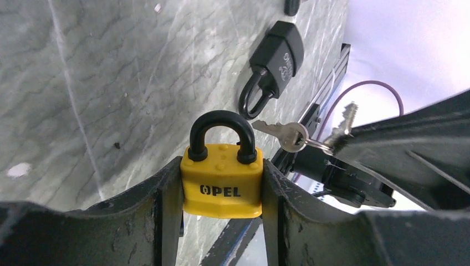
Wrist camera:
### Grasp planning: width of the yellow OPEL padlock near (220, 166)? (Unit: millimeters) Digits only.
43

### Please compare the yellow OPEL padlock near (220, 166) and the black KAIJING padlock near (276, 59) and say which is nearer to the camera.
yellow OPEL padlock

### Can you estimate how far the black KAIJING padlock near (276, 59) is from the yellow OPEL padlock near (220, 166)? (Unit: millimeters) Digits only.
121

